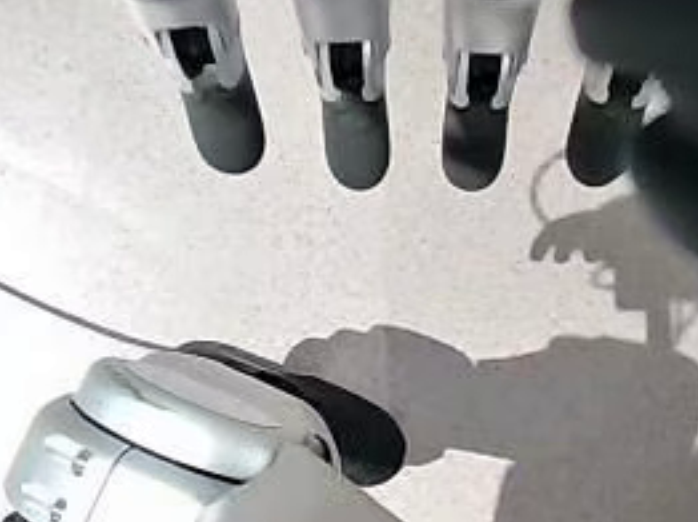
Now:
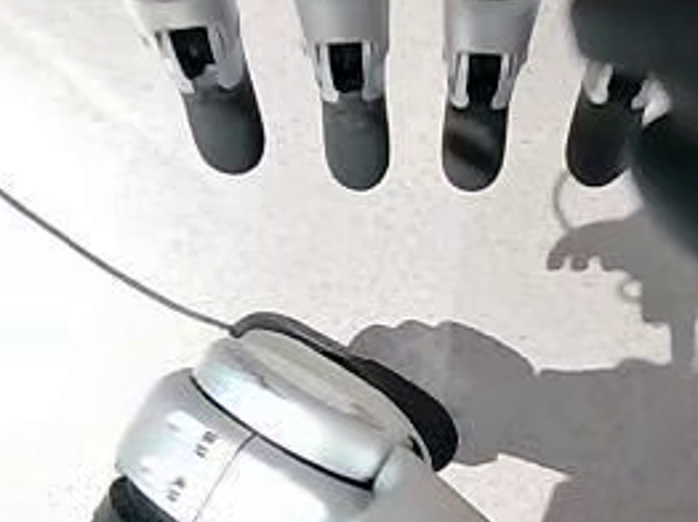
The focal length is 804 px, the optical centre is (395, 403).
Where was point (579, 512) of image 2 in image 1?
[536, 499]
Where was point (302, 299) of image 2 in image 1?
[231, 323]
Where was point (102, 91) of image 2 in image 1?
[1, 144]
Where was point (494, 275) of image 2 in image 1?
[422, 276]
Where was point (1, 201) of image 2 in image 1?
out of view
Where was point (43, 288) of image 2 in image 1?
out of view
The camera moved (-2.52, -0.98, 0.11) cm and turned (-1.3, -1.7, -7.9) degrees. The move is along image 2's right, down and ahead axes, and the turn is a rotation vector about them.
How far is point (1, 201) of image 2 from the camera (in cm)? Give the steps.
In image 1: out of view, so can't triangulate
Depth by eye: about 58.5 cm
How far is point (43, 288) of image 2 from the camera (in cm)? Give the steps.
In image 1: out of view, so can't triangulate
Depth by eye: about 59.5 cm
